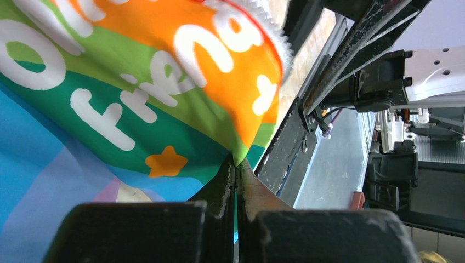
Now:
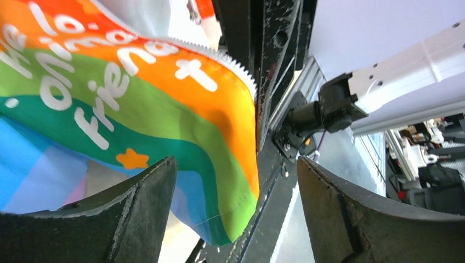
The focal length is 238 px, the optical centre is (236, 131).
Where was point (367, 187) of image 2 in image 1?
[357, 159]
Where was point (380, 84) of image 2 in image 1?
[445, 73]
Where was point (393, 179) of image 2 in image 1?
hidden
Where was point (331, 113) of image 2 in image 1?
[373, 92]
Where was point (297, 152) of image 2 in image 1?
[317, 125]
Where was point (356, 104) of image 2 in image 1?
[406, 89]
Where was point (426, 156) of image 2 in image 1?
[406, 133]
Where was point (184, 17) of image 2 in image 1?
out of view
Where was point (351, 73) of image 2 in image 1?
[411, 52]
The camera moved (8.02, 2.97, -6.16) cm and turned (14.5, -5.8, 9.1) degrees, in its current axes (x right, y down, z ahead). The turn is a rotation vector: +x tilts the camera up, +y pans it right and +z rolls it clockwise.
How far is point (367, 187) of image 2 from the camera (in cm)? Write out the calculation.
Same point in image 1: (357, 159)
Lens distortion: small
With the camera's turn undone = (357, 159) rotated by (-14.5, 5.8, -9.1) degrees = (406, 202)
Parallax in x = 406 - 367 = 39 px
Pixels from centre = 406 - 236 = 170 px
Depth = (focal length * move right - pixels from centre * move ahead) / parallax = (238 * 8.02 - 170 * (-6.16)) / 39 = (1908.76 - (-1047.2)) / 39 = 2955.96 / 39 = 75.8 cm
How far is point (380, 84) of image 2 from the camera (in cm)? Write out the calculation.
Same point in image 1: (445, 73)
Lens distortion: small
With the camera's turn undone = (445, 73) rotated by (-14.5, 5.8, -9.1) degrees = (472, 96)
Parallax in x = 472 - 380 = 92 px
Pixels from centre = 472 - 236 = 236 px
Depth = (focal length * move right - pixels from centre * move ahead) / parallax = (238 * 8.02 - 236 * (-6.16)) / 92 = (1908.76 - (-1453.76)) / 92 = 3362.52 / 92 = 36.5 cm
